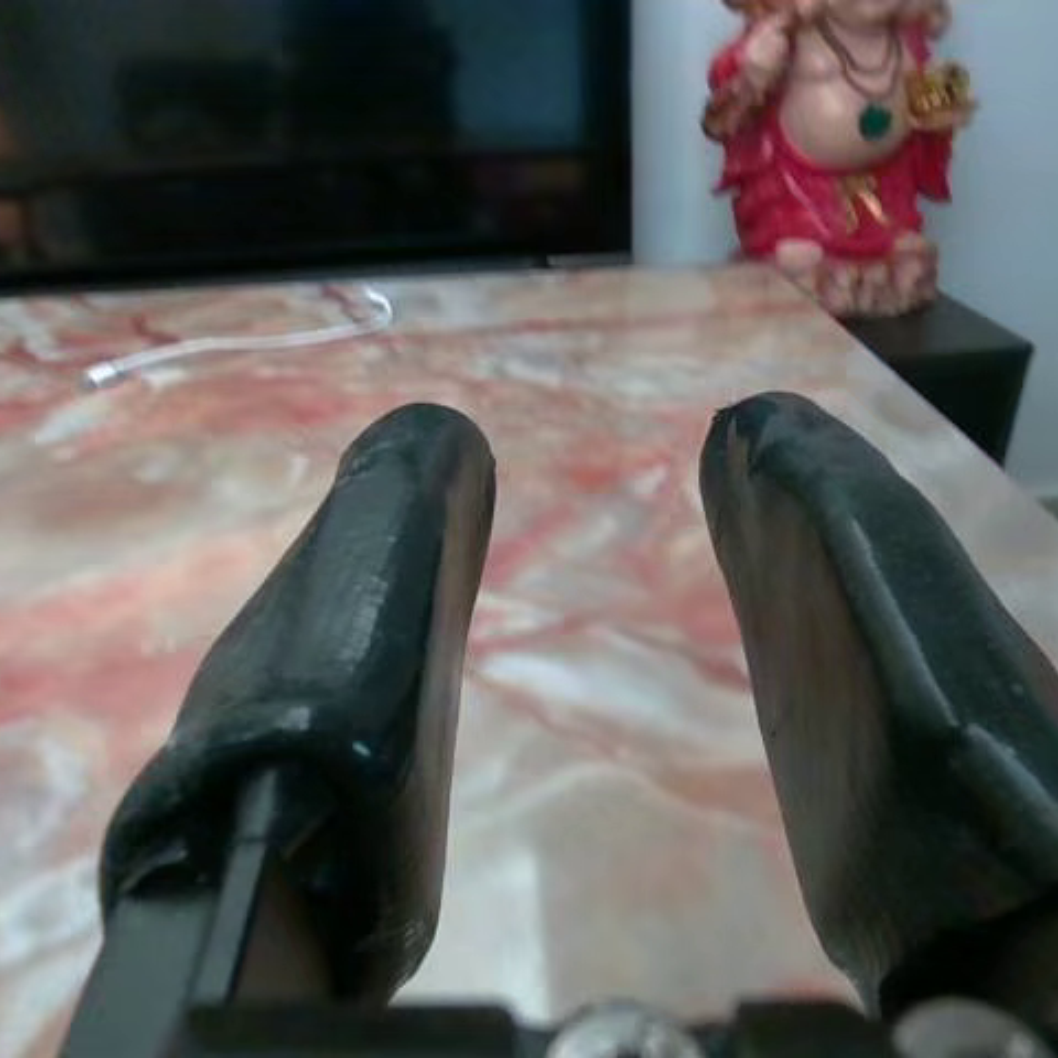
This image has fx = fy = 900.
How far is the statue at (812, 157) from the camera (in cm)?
95.7
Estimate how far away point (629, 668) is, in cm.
31.4
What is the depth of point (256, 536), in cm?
40.2
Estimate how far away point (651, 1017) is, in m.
0.062
